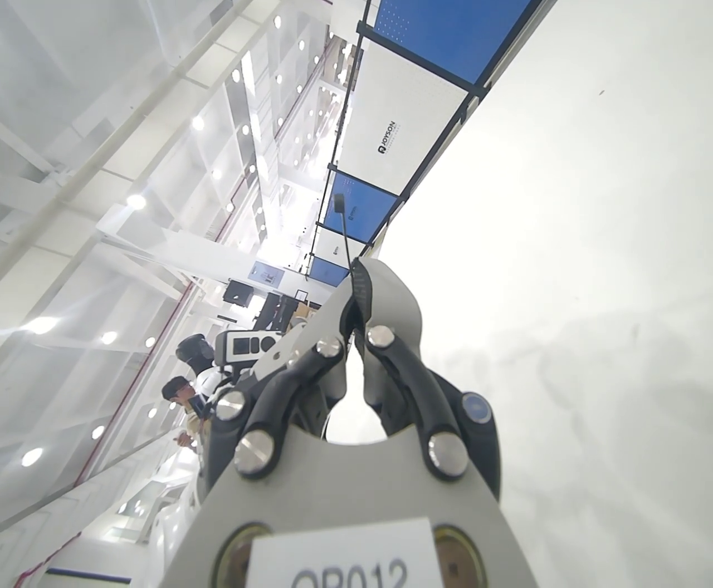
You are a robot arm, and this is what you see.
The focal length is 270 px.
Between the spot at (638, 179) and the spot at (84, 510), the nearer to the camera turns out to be the spot at (638, 179).
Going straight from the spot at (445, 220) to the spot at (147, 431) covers 10.03 metres.
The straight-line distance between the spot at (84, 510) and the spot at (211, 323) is 4.79 metres.
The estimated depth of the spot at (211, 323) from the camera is 7.64 metres.
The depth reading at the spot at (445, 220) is 0.37 metres.
